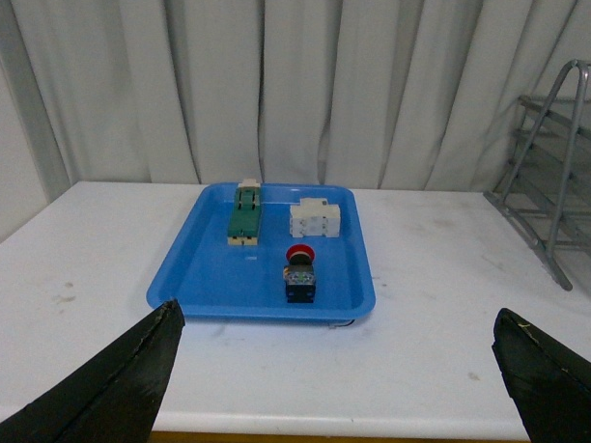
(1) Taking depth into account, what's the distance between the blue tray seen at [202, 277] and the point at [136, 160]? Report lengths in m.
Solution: They're about 0.320 metres apart.
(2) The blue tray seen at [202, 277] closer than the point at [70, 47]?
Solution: yes
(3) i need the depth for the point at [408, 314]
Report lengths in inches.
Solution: The camera is 18.1 inches from the point at [408, 314].
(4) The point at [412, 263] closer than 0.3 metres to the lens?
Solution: no
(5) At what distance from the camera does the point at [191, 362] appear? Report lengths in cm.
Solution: That's 39.6 centimetres.
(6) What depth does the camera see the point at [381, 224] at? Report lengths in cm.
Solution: I'd say 63.7 centimetres.
